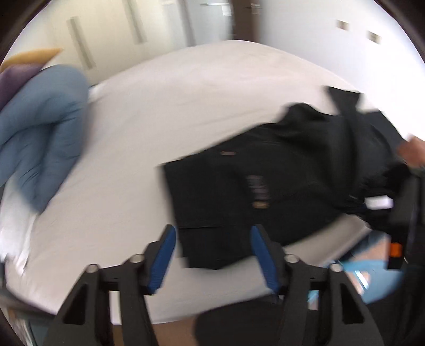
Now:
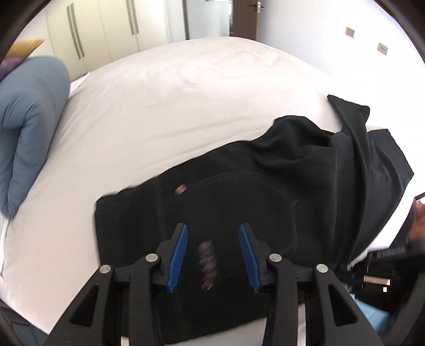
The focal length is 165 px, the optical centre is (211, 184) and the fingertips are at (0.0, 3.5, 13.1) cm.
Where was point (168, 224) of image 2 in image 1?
[224, 175]
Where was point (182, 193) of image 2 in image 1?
[233, 156]
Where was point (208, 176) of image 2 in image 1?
[245, 144]
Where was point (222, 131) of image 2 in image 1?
[246, 118]
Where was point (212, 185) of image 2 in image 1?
[249, 149]
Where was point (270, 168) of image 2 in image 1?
[286, 138]
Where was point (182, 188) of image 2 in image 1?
[229, 152]
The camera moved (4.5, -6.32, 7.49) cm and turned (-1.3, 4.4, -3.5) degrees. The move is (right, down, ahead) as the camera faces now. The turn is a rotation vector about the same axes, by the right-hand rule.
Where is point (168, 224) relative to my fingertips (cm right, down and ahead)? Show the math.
Match in image 1: (224, 175)
Lens distortion: small
With the camera's turn undone = (224, 175) rotated by (1.3, -4.4, 3.5) degrees = (212, 172)
Shift in y = 172 - 224 = -52 px
Pixels from centre = 172 - 184 = -12 px
Depth = (focal length * move down - pixels from centre * move ahead) / shift = (165 * (-6.32) - (-12) * 7.49) / (-52) = (-1042.8 - (-89.88)) / (-52) = -952.92 / (-52) = 18.3 cm
Right of the camera ~ -5.1 cm
Down from the camera ~ 4.7 cm
From the fingertips = (right, down, depth) - fingertips = (-5.1, 4.7, 18.3) - (0.0, 3.5, 13.1) = (-5.1, 1.2, 5.2) cm
Is that point where the fingertips would close? no
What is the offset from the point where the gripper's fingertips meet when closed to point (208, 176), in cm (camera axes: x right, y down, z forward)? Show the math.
Match in image 1: (245, 144)
Lens distortion: small
With the camera's turn undone = (245, 144) rotated by (1.3, -4.4, 3.5) degrees = (235, 142)
Shift in y = 142 - 176 = -34 px
Pixels from centre = 142 - 184 = -42 px
Depth = (focal length * move down - pixels from centre * move ahead) / shift = (165 * (-6.32) - (-42) * 7.49) / (-34) = (-1042.8 - (-314.58)) / (-34) = -728.22 / (-34) = 21.4 cm
Right of the camera = (x - centre x) * depth / focal length = (208 - 211) * 21.4 / 165 = -0.4 cm
Down from the camera = (y - centre y) * depth / focal length = (176 - 184) * 21.4 / 165 = -1.0 cm
From the fingertips = (right, down, depth) - fingertips = (-0.4, -1.0, 21.4) - (0.0, 3.5, 13.1) = (-0.4, -4.5, 8.3) cm
Is that point where the fingertips would close? no
